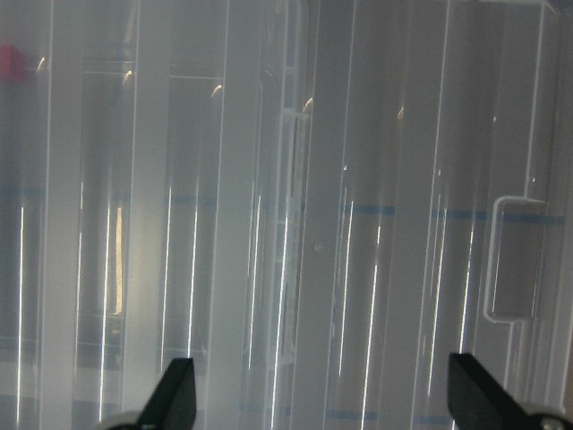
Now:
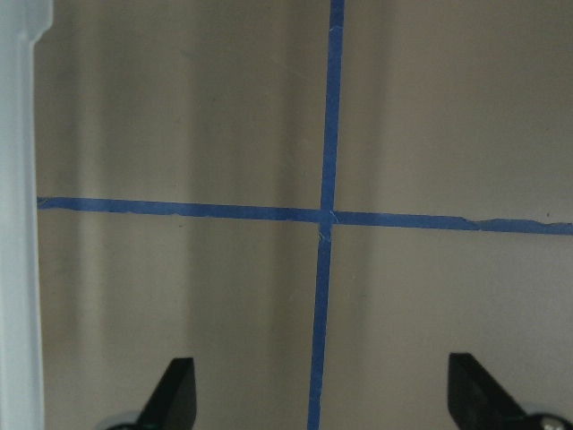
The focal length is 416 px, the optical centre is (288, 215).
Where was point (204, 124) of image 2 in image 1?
[464, 157]
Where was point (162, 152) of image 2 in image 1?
[434, 175]
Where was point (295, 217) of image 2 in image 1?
[522, 219]
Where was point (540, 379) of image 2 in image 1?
out of view
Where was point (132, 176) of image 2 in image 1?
[412, 191]
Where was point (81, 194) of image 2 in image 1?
[375, 203]
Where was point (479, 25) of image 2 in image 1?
out of view
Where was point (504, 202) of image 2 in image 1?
out of view
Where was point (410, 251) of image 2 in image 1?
out of view
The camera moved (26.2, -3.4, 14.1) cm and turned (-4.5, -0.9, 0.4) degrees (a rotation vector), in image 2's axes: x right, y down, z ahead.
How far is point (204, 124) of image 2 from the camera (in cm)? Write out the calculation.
Match in image 1: (464, 157)
Lens distortion: small
With the camera's turn undone = (464, 157) rotated by (4.5, 0.9, -0.4) degrees = (474, 121)
Parallax in x = 474 - 204 = 270 px
Pixels from centre = 474 - 288 = 186 px
Depth = (focal length · move right - pixels from centre · move ahead) / parallax = (416 · 26.2 - 186 · 14.1) / 270 = (10899.2 - 2622.6) / 270 = 8276.6 / 270 = 30.7 cm
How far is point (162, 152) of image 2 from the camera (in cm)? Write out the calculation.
Match in image 1: (434, 175)
Lens distortion: small
With the camera's turn undone = (434, 175) rotated by (4.5, 0.9, -0.4) degrees = (443, 140)
Parallax in x = 443 - 162 = 281 px
Pixels from centre = 443 - 288 = 155 px
Depth = (focal length · move right - pixels from centre · move ahead) / parallax = (416 · 26.2 - 155 · 14.1) / 281 = (10899.2 - 2185.5) / 281 = 8713.7 / 281 = 31.0 cm
